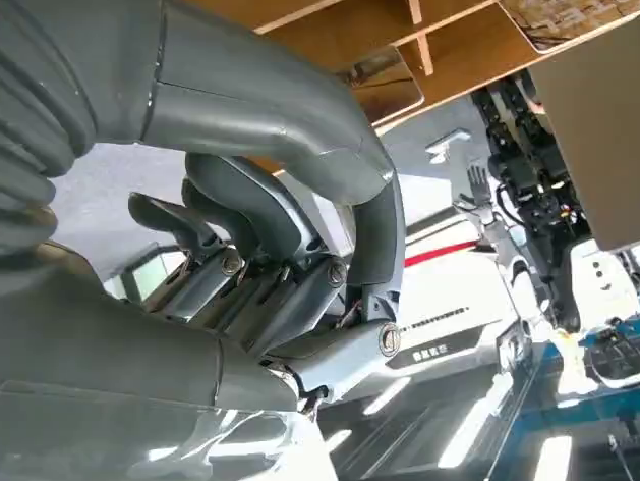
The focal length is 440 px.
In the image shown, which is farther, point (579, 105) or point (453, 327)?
point (453, 327)

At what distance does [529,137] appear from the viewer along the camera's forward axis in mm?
2014

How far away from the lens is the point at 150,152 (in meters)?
2.118

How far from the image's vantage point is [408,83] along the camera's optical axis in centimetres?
16.1

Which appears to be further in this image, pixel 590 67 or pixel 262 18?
pixel 590 67

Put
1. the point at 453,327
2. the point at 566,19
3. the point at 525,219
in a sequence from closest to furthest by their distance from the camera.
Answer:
the point at 566,19 < the point at 525,219 < the point at 453,327

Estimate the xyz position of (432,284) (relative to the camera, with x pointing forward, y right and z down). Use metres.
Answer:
(7.890, 2.074, 0.810)

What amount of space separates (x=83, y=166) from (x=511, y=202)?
1936 mm

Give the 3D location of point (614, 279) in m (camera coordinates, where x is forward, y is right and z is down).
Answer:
(1.754, 1.252, 0.167)

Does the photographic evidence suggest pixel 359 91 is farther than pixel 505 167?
No

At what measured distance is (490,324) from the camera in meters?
7.402

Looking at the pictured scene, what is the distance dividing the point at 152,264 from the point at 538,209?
2833mm

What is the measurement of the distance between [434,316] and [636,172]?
26.398 ft

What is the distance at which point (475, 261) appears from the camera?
7498 mm

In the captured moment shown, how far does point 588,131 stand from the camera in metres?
0.245

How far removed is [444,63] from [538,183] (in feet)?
6.560

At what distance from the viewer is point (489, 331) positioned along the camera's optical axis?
7413 mm

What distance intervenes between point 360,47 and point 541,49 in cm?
6.8

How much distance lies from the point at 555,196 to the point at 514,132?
372mm

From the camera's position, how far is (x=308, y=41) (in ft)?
0.612

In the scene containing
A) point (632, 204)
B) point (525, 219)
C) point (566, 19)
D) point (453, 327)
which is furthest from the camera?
point (453, 327)

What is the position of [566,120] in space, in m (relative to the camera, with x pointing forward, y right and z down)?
(0.256, 0.151, -0.073)

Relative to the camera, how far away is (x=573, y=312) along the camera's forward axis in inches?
71.12
